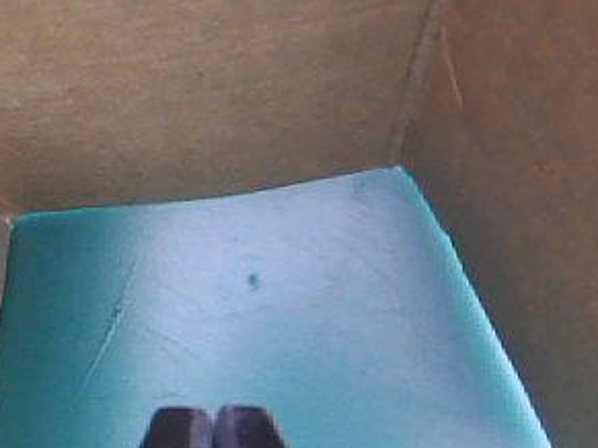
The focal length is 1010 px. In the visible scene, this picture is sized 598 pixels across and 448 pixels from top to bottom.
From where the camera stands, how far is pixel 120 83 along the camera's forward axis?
0.646ft

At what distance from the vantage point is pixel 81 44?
178 millimetres

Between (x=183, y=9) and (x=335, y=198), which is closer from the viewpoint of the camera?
(x=183, y=9)

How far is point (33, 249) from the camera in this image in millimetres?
272

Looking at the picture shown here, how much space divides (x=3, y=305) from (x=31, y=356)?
16 millimetres

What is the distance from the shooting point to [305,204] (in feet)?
0.890

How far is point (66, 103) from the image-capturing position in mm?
203

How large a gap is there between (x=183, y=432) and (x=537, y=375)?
0.487ft

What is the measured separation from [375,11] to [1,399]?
0.153 m

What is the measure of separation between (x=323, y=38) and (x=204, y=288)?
0.101m

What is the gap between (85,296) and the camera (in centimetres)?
27.0

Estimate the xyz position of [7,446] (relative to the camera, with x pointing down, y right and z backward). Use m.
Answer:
(0.060, -0.078, -0.266)

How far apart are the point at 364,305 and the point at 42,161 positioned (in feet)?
0.301

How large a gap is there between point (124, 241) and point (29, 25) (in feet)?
0.358

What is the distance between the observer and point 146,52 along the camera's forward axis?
184mm

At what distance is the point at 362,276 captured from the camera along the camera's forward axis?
26.9 centimetres

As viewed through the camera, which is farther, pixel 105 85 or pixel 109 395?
pixel 109 395

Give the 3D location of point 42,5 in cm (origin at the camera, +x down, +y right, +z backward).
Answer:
(-3.6, -4.2, -16.3)

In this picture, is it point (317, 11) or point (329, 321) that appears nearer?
point (317, 11)

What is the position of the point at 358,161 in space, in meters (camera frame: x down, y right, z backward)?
(-0.016, 0.015, -0.261)

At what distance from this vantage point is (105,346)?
268mm
